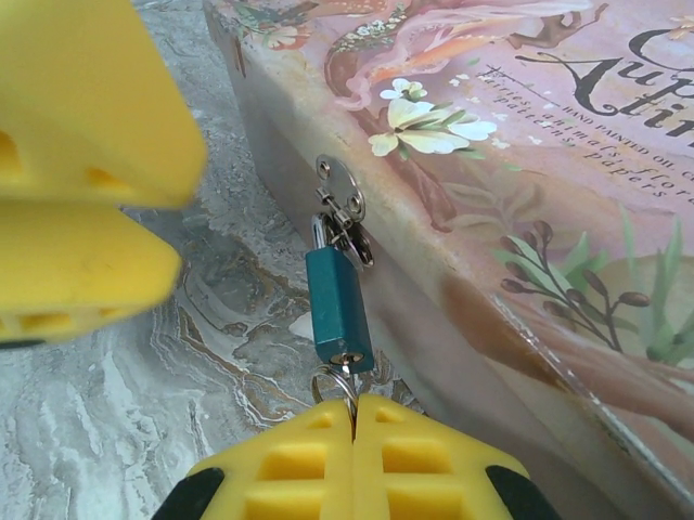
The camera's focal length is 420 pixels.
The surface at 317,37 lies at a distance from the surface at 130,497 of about 16 cm.
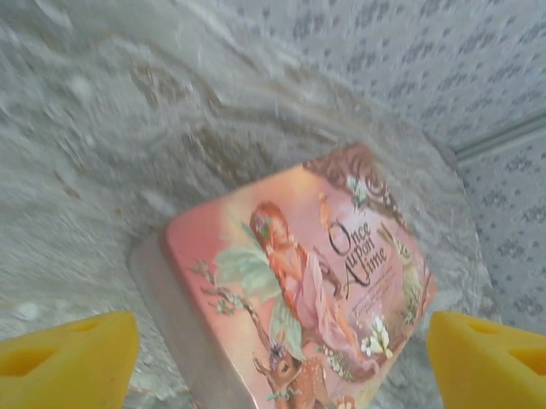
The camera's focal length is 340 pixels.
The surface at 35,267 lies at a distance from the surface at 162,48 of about 23 cm.
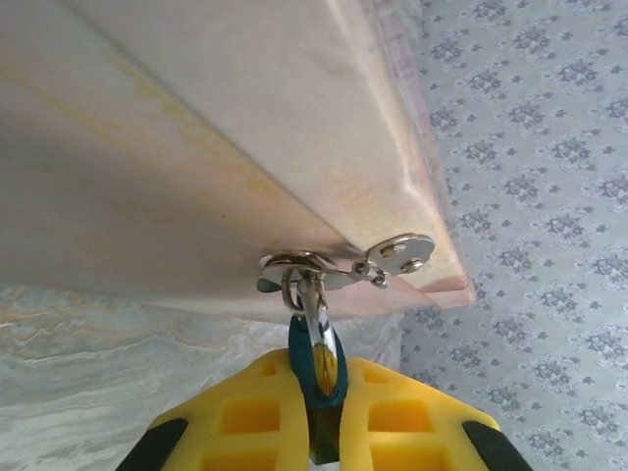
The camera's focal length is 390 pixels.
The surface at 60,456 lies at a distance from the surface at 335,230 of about 15 cm.
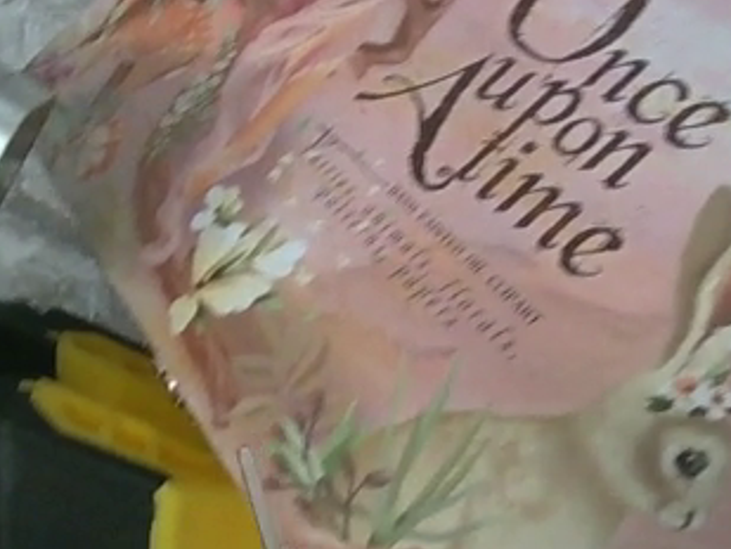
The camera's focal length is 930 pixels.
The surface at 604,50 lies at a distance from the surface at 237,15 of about 10 cm.
